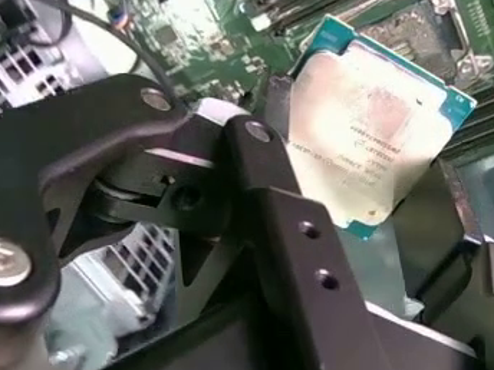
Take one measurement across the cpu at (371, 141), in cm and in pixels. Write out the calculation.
Physical span ≈ 4.4 cm
Endpoints: (286, 91), (424, 172)
Apparent span = √((424 − 286)² + (172 − 91)²) = 160 px
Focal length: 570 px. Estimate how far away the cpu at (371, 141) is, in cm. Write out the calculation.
Distance = focal length × physical span ÷ apparent span = 570 × 4.4 ÷ 160 = 15.7 cm
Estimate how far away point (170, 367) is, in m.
0.07
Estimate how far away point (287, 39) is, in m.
0.35
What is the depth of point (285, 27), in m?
0.34
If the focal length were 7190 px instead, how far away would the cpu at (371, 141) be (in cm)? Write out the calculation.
Distance = focal length × physical span ÷ apparent span = 7190 × 4.4 ÷ 160 = 197.7 cm
